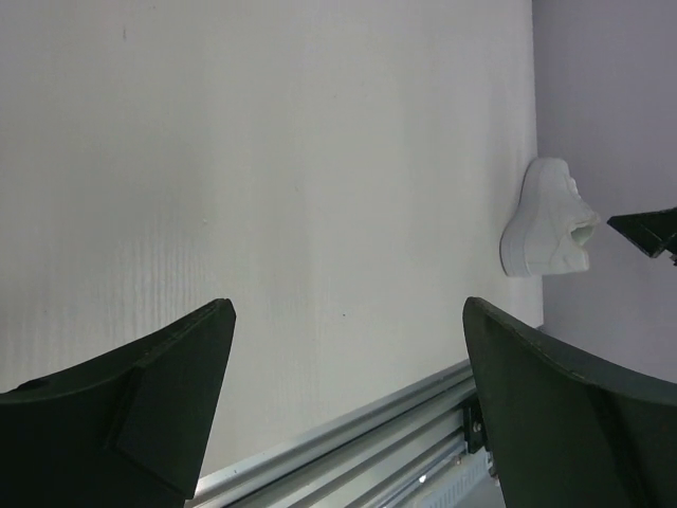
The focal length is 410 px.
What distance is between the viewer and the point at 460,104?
0.541 meters

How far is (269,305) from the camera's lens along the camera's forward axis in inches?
12.00

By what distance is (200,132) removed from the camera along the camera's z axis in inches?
10.46

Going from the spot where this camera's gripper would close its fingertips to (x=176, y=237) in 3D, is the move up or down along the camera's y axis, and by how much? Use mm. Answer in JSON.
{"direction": "up", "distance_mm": 30}

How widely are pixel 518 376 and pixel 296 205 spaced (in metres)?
0.251

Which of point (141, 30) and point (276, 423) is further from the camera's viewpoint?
point (276, 423)

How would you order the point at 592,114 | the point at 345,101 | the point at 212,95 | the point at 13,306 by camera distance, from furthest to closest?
the point at 592,114 → the point at 345,101 → the point at 212,95 → the point at 13,306

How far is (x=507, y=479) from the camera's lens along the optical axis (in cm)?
10.7

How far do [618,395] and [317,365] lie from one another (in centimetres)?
29.4

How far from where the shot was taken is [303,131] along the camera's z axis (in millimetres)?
333

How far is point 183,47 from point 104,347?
0.613 ft

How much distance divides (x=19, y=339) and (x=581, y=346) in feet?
2.950

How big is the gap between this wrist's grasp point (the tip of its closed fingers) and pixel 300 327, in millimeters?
186

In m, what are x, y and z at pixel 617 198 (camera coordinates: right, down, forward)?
(0.516, -0.106, 0.772)

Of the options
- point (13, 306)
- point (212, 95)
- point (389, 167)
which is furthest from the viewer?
point (389, 167)

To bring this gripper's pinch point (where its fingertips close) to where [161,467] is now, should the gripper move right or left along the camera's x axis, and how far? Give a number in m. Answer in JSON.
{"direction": "left", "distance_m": 0.042}

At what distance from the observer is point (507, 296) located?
2.142 ft

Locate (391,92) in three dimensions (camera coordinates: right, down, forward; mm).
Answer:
(50, -167, 425)

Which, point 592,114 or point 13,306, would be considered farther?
point 592,114

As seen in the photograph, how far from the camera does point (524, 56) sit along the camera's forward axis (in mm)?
730

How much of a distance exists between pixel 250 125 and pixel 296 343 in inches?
6.60

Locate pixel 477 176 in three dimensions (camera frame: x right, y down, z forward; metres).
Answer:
(0.186, -0.109, 0.573)

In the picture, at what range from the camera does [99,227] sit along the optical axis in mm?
221

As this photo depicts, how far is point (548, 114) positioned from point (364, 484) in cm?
79.0

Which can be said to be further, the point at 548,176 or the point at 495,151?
the point at 548,176

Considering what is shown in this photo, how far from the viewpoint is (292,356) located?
32.1 centimetres

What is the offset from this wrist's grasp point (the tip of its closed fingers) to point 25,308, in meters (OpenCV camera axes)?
(-0.154, 0.007, 0.048)
